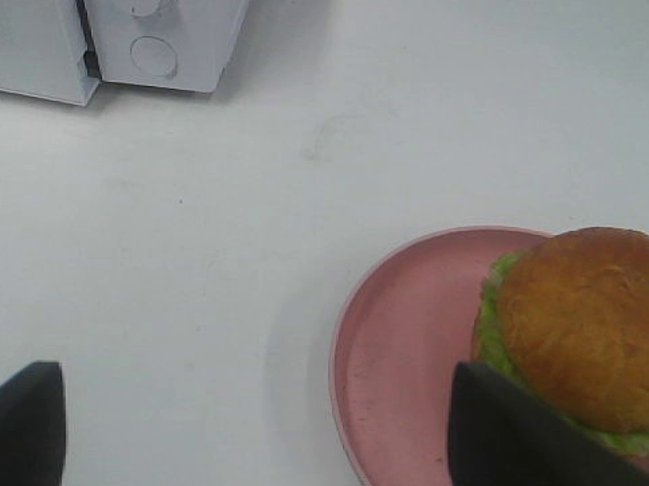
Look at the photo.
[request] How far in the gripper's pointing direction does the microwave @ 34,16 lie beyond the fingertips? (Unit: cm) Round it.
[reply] Around 41 cm.
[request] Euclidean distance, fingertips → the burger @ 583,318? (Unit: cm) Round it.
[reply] Around 19 cm.
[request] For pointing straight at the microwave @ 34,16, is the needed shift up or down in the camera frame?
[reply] Up.
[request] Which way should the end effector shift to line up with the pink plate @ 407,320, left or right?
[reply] Right.
